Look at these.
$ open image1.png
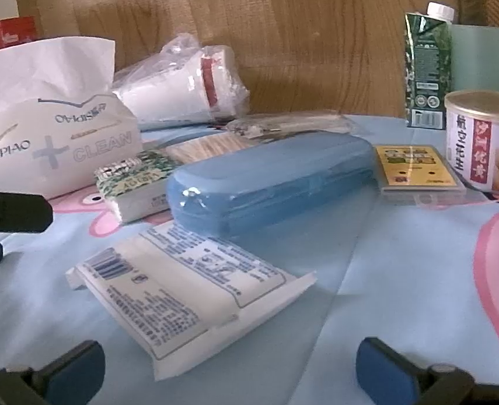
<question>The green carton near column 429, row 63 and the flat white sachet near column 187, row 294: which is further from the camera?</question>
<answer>The green carton</answer>
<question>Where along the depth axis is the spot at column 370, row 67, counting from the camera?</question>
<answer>484 mm</answer>
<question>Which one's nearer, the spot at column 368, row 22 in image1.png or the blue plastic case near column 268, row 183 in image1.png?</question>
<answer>The blue plastic case near column 268, row 183 in image1.png</answer>
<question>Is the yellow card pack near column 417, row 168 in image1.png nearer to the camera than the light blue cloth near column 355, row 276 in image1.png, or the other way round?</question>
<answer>The light blue cloth</answer>
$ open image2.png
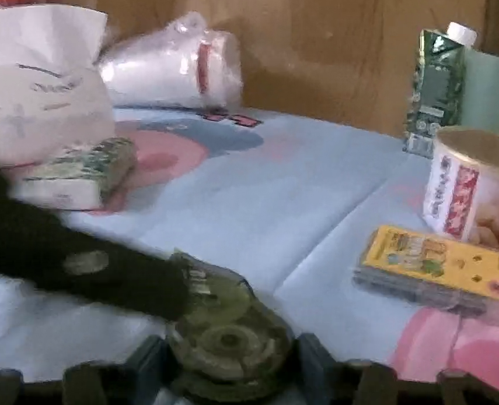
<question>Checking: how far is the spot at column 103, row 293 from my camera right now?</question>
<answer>89 mm</answer>
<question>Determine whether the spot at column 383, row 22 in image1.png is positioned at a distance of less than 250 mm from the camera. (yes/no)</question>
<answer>No</answer>
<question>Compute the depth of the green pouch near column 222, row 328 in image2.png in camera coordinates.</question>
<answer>125 mm</answer>
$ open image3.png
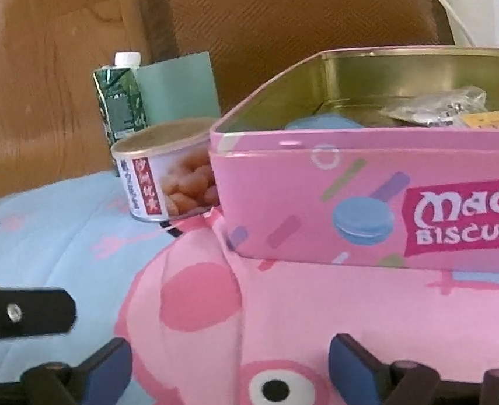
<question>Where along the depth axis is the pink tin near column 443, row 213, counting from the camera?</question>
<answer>177 mm</answer>
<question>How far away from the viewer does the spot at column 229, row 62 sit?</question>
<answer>473 mm</answer>
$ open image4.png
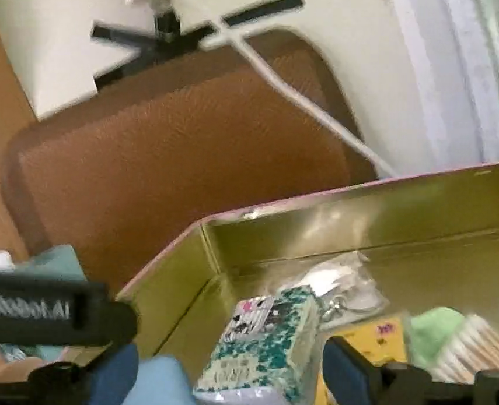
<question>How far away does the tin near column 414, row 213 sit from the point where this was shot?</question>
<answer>340 mm</answer>
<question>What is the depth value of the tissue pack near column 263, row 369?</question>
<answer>191 mm</answer>
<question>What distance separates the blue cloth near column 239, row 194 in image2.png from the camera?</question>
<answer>281 mm</answer>
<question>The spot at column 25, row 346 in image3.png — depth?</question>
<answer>187 mm</answer>
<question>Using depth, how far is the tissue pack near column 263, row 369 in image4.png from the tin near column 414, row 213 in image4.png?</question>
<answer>210 mm</answer>
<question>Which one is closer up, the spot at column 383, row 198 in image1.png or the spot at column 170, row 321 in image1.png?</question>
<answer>The spot at column 170, row 321 in image1.png</answer>
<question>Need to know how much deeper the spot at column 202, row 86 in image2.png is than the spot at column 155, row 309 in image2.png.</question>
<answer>336 mm</answer>
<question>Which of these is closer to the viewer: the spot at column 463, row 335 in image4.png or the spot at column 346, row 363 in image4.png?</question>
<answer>The spot at column 346, row 363 in image4.png</answer>
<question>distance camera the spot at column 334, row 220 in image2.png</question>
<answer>254 mm</answer>
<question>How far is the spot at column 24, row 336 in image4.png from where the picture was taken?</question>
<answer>87 mm</answer>
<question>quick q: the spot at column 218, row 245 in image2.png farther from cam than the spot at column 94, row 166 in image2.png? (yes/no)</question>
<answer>No</answer>
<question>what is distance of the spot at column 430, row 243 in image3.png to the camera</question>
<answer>186 mm</answer>
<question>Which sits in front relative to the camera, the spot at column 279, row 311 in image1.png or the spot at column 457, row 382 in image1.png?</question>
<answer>The spot at column 457, row 382 in image1.png</answer>
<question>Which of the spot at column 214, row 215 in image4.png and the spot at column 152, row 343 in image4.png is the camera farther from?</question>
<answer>The spot at column 214, row 215 in image4.png</answer>
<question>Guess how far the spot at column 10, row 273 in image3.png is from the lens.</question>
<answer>266 mm</answer>
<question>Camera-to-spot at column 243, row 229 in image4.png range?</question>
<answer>387 mm</answer>
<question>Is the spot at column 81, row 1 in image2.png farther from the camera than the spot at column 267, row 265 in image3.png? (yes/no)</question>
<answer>Yes</answer>
